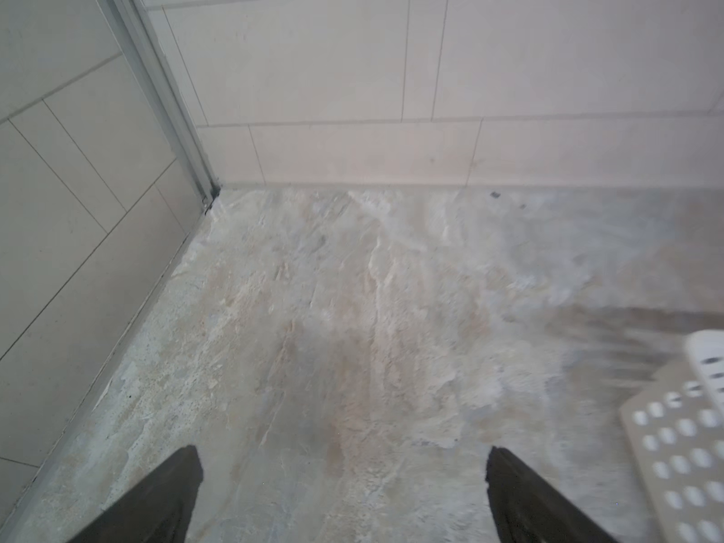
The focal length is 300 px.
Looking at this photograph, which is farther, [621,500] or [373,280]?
[373,280]

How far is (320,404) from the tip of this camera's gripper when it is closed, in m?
0.162

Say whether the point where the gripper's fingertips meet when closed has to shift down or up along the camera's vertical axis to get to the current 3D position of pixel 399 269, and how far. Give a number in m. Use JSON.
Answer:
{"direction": "up", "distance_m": 0.053}

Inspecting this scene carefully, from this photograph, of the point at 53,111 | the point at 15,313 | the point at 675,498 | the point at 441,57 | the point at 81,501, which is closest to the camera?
the point at 675,498

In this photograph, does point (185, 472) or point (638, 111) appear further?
point (638, 111)

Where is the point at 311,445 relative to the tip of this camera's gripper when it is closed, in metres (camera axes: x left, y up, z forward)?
(0.035, -0.072, 0.133)

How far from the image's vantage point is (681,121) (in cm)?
35.5

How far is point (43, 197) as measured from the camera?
256 millimetres

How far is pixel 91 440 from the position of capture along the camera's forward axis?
237 millimetres

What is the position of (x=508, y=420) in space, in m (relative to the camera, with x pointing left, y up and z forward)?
(-0.109, -0.105, 0.231)

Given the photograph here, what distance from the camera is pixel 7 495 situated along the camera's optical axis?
9.07 inches

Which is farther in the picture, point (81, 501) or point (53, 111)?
point (53, 111)

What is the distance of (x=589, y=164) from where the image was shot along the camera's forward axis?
1.282 feet

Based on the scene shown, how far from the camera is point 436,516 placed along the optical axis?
0.652 ft

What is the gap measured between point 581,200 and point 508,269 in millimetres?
147

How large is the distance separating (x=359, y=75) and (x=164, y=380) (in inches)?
14.22

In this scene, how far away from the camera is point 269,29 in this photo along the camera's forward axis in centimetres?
32.9

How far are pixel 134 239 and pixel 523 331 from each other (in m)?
0.422

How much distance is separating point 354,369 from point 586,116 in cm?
37.0

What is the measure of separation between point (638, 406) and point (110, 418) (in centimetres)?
40.5

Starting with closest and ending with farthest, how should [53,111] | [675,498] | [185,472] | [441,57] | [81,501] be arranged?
[185,472], [675,498], [81,501], [53,111], [441,57]

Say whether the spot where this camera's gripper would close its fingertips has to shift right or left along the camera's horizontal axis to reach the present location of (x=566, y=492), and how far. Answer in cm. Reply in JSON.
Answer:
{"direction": "right", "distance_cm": 13.8}

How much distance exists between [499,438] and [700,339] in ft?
0.423

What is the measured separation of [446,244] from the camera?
1.133ft

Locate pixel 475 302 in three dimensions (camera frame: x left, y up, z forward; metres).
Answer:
(-0.108, -0.028, 0.296)

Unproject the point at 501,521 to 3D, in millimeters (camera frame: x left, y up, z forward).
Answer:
(-36, -62, 81)

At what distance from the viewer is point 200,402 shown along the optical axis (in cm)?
25.2
